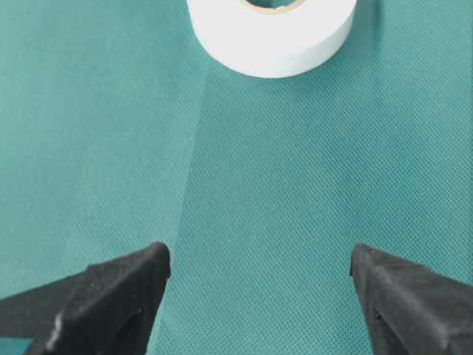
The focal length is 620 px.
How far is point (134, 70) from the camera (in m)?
0.28
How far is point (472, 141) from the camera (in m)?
0.27
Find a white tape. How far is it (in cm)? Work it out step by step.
Location: (271, 42)
Opposite edges: (197, 39), (345, 39)
Size in pixels = 345 - 197 = 148 px
Real size ≈ 6.6 cm
Depth = focal length · real size / size in pixels = 620 · 6.6 / 148 = 27.6 cm
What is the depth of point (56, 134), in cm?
27.1
